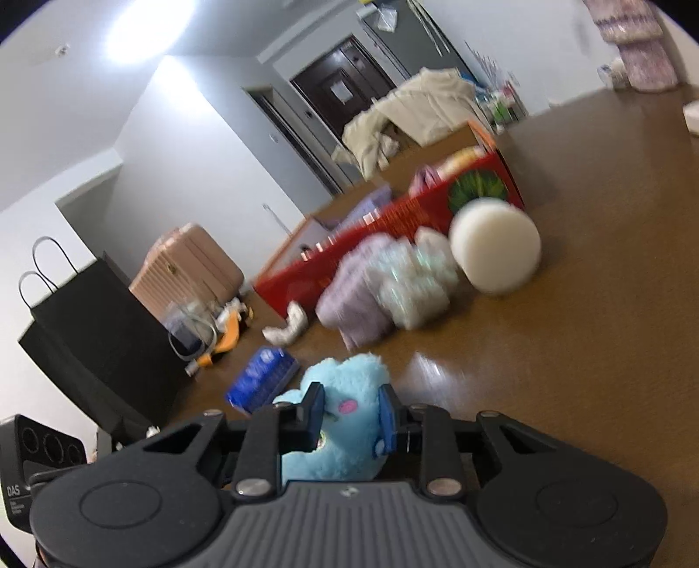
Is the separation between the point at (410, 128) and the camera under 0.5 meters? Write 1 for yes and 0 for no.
0
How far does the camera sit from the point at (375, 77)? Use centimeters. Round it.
around 356 centimeters
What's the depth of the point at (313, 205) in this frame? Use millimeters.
around 3092 millimeters
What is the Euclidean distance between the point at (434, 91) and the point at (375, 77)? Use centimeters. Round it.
around 369 centimeters
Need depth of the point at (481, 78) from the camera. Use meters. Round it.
around 1.90 meters
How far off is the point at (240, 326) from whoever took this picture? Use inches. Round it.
around 22 inches
